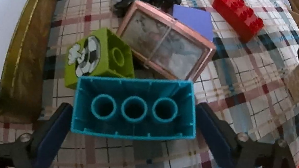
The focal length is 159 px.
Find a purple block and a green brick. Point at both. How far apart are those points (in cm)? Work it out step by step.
Purple block: at (194, 22), depth ≈ 13.0 cm
Green brick: at (99, 59), depth ≈ 8.8 cm
Offset across the image ≈ 8.0 cm
Depth offset = 13.0 − 8.8 = 4.2 cm
Straight-line distance = √(offset across the image² + depth offset²) = √(8.0² + 4.2²) = 9.0 cm
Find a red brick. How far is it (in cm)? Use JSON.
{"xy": [238, 15], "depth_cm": 13.9}
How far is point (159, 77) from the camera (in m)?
0.12
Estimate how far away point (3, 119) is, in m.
0.09
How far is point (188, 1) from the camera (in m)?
0.17
